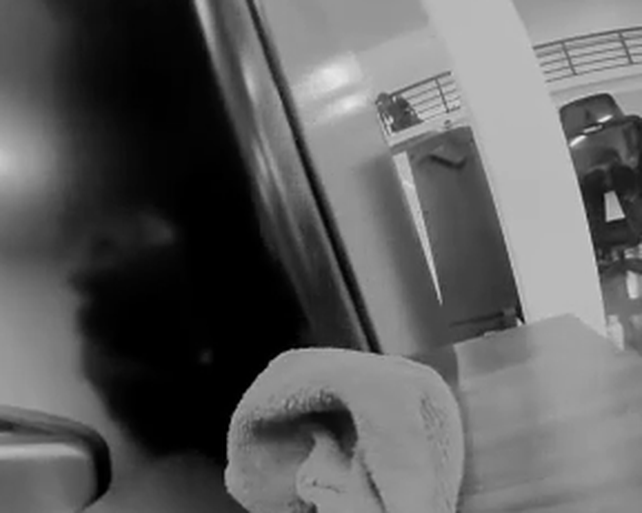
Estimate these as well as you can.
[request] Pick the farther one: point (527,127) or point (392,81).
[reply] Point (392,81), it's more distant.
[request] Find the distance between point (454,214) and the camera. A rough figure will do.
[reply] 1.3 m from the camera.
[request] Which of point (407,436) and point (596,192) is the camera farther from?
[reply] Point (596,192), it's more distant.
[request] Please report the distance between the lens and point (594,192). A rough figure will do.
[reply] About 1.5 m.
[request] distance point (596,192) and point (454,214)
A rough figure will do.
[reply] 1.0 m or so.
